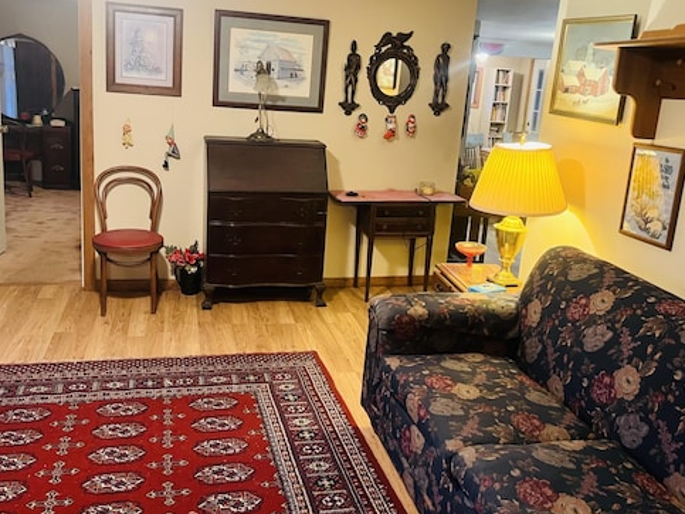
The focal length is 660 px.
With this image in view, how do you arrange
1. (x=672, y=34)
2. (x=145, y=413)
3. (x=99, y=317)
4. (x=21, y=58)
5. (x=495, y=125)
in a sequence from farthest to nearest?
(x=495, y=125) → (x=21, y=58) → (x=99, y=317) → (x=145, y=413) → (x=672, y=34)

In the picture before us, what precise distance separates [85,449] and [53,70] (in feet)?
20.2

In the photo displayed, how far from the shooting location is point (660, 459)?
187 centimetres

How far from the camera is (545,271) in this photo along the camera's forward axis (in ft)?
8.66

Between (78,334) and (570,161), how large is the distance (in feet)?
8.87

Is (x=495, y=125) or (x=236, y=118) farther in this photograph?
(x=495, y=125)

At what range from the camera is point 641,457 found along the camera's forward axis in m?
1.94

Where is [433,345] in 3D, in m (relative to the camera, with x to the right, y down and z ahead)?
(0.36, 0.35, 2.62)

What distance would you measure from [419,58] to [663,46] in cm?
239

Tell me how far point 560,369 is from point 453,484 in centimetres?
66

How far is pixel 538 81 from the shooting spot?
10.7 metres

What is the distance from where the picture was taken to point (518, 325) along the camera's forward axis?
2678 millimetres

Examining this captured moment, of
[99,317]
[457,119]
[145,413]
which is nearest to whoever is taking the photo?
[145,413]

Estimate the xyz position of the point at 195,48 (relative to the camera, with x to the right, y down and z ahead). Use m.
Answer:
(-0.93, -1.30, 4.06)

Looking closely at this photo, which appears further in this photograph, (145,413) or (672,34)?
(145,413)

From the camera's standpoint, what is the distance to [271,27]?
4.13 metres

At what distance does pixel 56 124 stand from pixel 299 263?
453cm

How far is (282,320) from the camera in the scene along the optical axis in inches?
158

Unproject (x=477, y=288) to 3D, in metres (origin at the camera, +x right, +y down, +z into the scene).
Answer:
(0.61, 0.14, 3.01)

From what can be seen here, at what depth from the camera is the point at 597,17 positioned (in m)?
2.92

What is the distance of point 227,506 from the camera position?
2238 millimetres

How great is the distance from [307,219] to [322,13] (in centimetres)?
135
